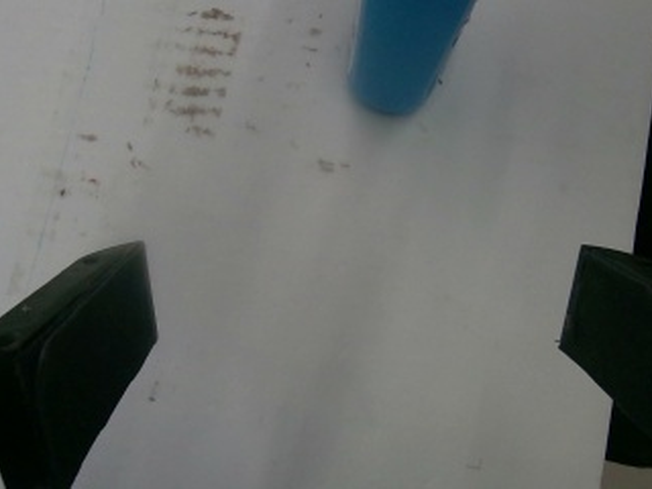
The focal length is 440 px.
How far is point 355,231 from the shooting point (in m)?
0.226

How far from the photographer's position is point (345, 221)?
8.92 inches

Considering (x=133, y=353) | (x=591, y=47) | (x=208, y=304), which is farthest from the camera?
(x=591, y=47)

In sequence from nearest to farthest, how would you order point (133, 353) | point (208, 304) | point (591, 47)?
point (133, 353) < point (208, 304) < point (591, 47)

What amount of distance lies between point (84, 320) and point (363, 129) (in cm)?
18.7

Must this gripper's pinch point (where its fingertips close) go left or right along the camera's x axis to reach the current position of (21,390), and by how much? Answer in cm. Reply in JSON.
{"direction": "left", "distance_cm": 4.8}

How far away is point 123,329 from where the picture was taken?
0.271ft

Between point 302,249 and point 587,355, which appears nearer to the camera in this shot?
point 587,355

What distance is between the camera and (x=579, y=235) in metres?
0.230

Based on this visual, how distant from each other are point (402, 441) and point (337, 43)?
207 millimetres

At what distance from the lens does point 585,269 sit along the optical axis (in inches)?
3.42

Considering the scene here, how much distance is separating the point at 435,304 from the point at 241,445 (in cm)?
11.7

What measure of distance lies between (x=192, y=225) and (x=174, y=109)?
63mm

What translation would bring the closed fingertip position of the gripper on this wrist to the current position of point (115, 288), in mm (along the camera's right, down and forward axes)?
(-45, 1, -34)

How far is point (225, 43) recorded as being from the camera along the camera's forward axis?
237mm

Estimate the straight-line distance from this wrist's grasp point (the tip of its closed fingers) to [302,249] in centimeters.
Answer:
11.2

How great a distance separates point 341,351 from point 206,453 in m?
0.081

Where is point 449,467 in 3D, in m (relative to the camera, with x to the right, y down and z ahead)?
(0.059, 0.107, 0.213)

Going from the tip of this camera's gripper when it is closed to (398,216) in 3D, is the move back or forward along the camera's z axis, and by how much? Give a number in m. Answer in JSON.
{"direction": "forward", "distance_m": 0.114}

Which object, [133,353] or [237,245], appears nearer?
[133,353]

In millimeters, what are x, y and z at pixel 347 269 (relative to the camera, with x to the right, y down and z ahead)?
(10, 13, 223)

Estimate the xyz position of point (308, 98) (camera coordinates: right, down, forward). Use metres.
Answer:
(-0.009, -0.077, 0.234)

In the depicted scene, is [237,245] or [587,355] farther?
[237,245]

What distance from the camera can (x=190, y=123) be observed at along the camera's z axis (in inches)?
9.08

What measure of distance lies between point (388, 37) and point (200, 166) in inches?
4.40

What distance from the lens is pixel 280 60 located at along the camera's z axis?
0.775ft

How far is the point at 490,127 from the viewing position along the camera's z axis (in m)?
0.235
